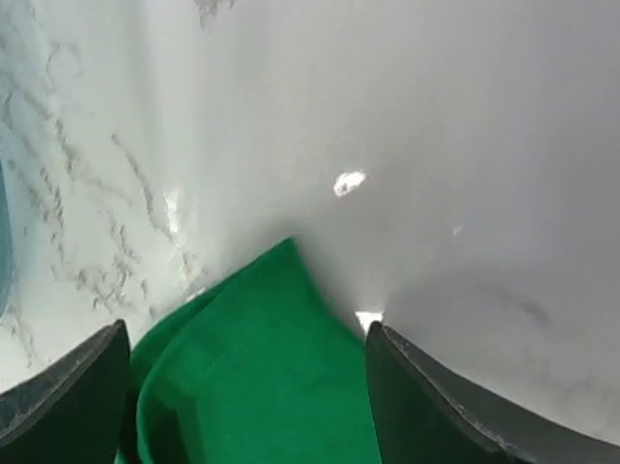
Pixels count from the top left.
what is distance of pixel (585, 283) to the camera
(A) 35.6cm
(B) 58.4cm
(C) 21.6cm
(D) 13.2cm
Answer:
D
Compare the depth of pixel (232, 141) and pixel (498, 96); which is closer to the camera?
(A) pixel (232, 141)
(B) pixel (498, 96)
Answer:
B
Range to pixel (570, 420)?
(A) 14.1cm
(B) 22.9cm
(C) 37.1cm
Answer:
A
